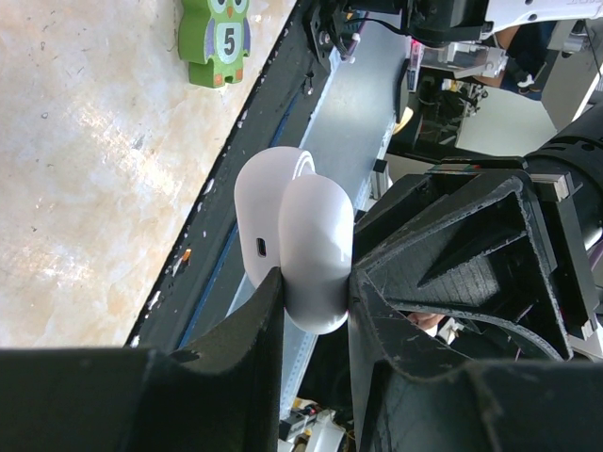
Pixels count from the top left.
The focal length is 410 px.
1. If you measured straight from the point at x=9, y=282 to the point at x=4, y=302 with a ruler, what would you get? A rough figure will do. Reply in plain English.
roughly 9 mm
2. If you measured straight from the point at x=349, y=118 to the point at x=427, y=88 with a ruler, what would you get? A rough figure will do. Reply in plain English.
roughly 5928 mm
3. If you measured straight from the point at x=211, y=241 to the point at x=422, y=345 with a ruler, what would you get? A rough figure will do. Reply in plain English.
roughly 285 mm
